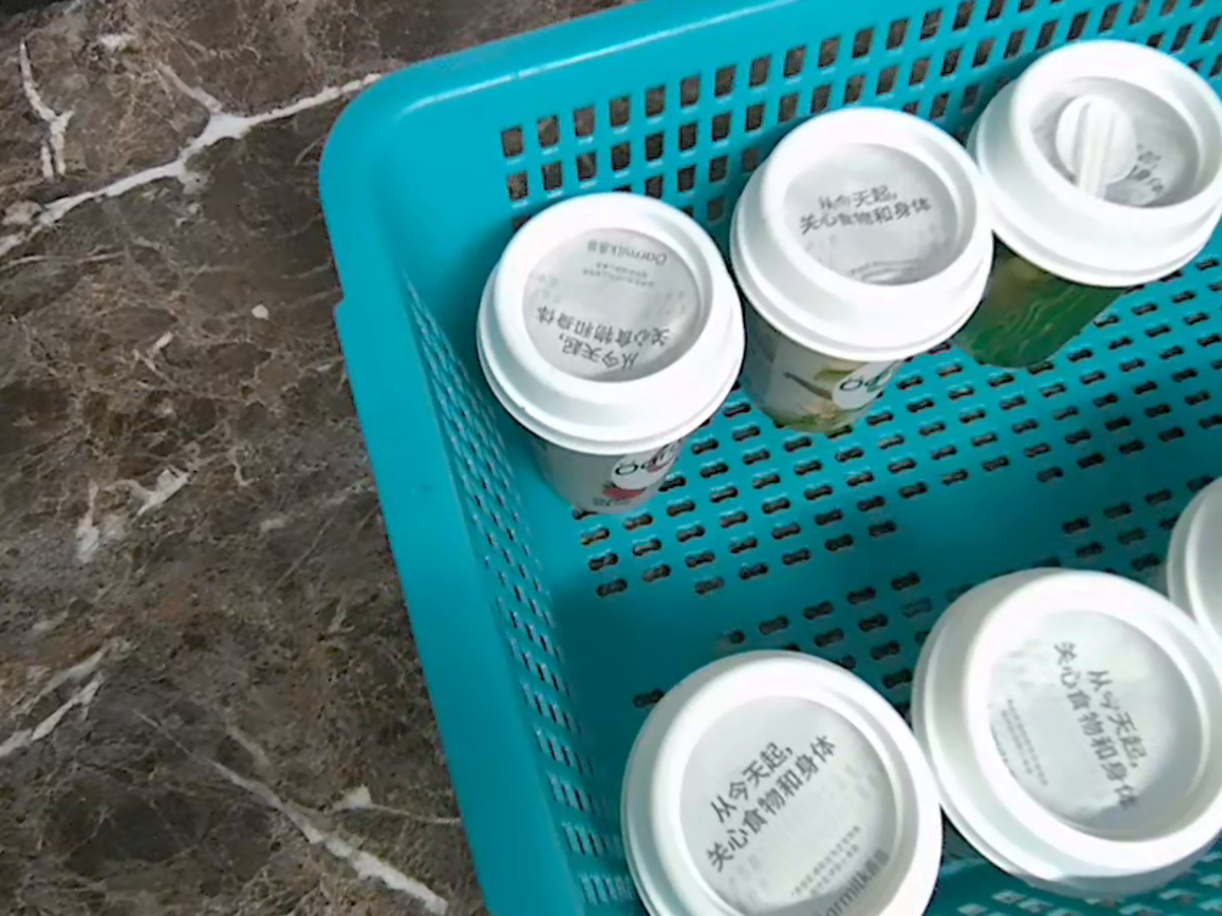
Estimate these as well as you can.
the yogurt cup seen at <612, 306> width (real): 7 centimeters
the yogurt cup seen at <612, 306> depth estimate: 27 centimeters
